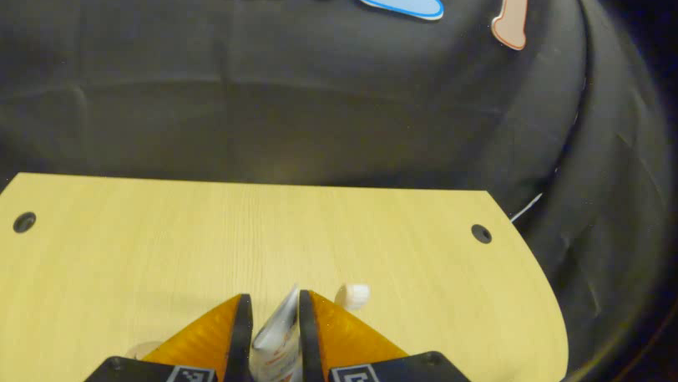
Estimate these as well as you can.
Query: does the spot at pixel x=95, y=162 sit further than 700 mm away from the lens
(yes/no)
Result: no
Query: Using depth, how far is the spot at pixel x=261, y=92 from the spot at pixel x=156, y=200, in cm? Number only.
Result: 28.0
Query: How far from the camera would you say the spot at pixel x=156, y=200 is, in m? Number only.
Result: 0.357
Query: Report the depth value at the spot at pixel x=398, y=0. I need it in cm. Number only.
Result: 34.8
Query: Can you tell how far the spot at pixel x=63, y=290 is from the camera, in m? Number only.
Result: 0.171
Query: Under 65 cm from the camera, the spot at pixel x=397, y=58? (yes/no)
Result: yes
